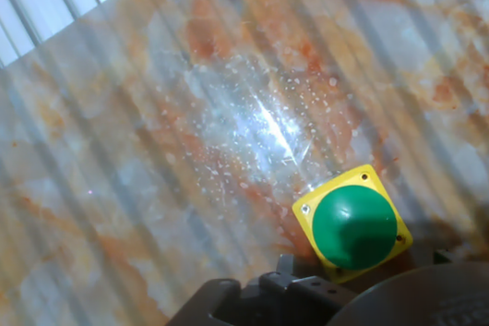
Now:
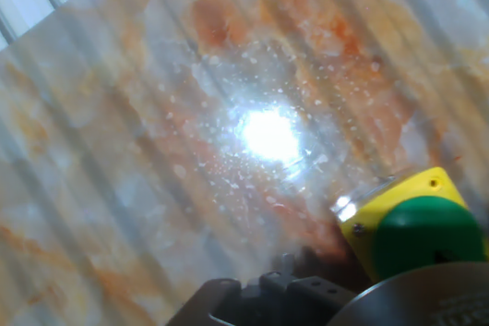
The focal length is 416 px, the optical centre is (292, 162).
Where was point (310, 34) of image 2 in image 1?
[281, 52]
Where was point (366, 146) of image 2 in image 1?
[323, 146]
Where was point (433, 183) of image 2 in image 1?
[364, 176]
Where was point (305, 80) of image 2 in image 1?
[276, 90]
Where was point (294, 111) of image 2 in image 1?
[266, 114]
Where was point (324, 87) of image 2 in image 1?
[291, 96]
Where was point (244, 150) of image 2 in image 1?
[223, 144]
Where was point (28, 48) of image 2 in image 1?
[51, 51]
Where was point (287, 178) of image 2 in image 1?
[257, 168]
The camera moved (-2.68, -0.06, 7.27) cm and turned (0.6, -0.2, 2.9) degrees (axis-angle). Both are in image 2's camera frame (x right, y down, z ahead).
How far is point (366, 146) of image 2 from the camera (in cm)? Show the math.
Match in image 1: (323, 146)
Lens distortion: small
Without the rotation = (323, 146) rotated by (-0.6, 0.2, -2.9) degrees = (324, 149)
Parallax in x = 324 - 366 = -42 px
Pixels from centre = 324 - 292 = 32 px
Depth = (focal length · move right - pixels from centre · move ahead) / parallax = (416 · (-2.68) - 32 · 7.27) / (-42) = (-1114.88 - 232.64) / (-42) = -1347.52 / (-42) = 32.1 cm
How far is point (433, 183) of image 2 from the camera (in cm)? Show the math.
Match in image 1: (364, 176)
Lens distortion: small
Without the rotation = (364, 176) rotated by (-0.6, 0.2, -2.9) degrees = (366, 177)
Parallax in x = 366 - 433 = -67 px
Pixels from centre = 366 - 292 = 74 px
Depth = (focal length · move right - pixels from centre · move ahead) / parallax = (416 · (-2.68) - 74 · 7.27) / (-67) = (-1114.88 - 537.98) / (-67) = -1652.86 / (-67) = 24.7 cm
